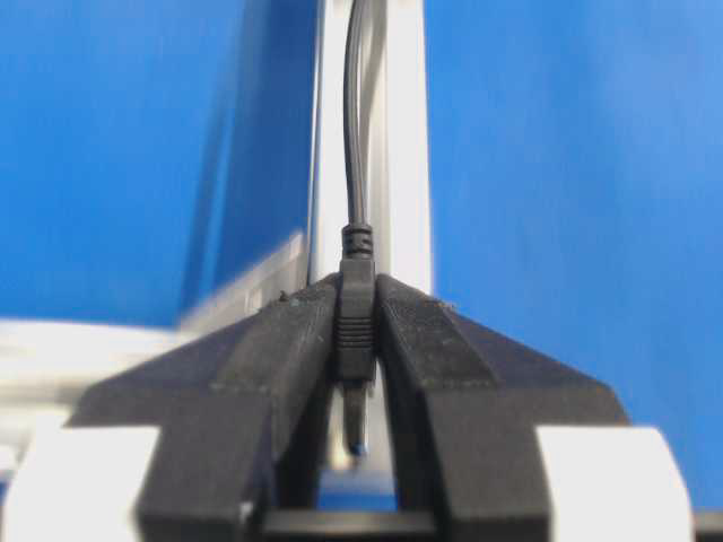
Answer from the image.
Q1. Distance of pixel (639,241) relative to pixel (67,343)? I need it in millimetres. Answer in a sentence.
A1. The Euclidean distance from pixel (67,343) to pixel (639,241) measures 175 mm.

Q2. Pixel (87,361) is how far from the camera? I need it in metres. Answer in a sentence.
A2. From the lens, pixel (87,361) is about 0.15 m away.

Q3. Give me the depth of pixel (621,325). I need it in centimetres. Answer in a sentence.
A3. From the lens, pixel (621,325) is about 22 cm away.

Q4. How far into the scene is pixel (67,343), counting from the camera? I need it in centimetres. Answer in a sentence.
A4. Pixel (67,343) appears at a camera distance of 15 cm.

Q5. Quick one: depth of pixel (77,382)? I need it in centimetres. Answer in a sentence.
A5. From where the picture was taken, pixel (77,382) is about 15 cm away.

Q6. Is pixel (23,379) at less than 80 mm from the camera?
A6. nope

